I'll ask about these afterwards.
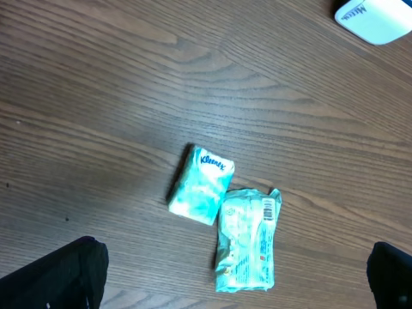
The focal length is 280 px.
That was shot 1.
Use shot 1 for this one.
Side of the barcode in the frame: right.
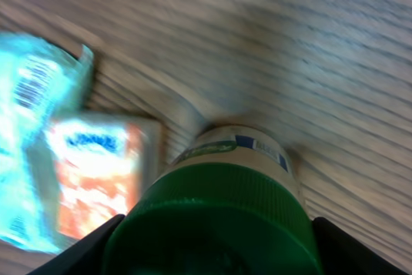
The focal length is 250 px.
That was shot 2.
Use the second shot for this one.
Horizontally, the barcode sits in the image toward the left.
